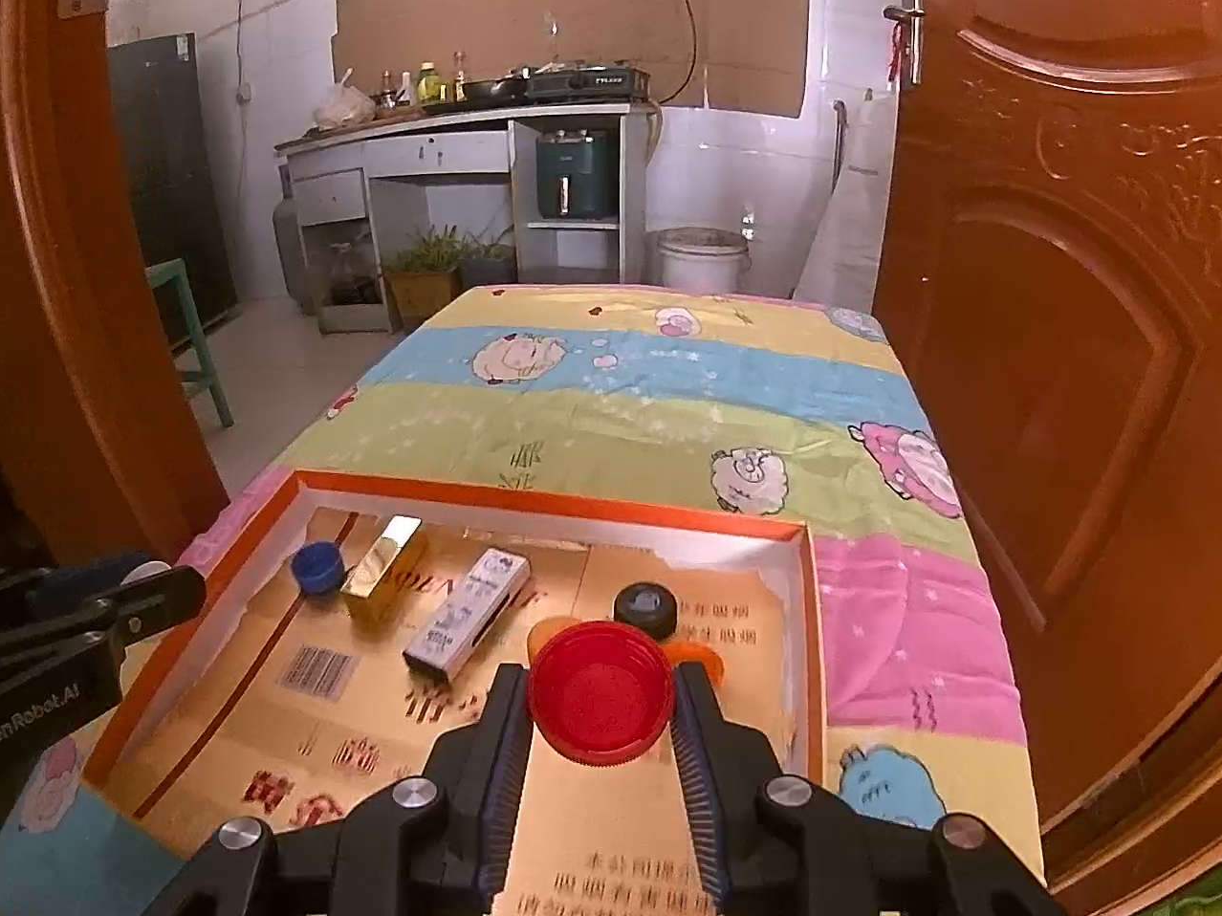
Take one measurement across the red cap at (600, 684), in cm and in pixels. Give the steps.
Actual size ≈ 3.0 cm
Edge pixels: (600, 621), (600, 765)
Apparent size = 765 − 621 = 144 px
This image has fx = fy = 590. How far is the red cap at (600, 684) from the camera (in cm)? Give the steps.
Distance = focal length × actual size ÷ apparent size = 590 × 3.0 ÷ 144 = 12.3 cm
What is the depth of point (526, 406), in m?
0.43
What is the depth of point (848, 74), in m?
1.42
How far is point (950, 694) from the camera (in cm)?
23.6
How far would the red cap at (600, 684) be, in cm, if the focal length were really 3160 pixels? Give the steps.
Distance = focal length × actual size ÷ apparent size = 3160 × 3.0 ÷ 144 = 65.8 cm
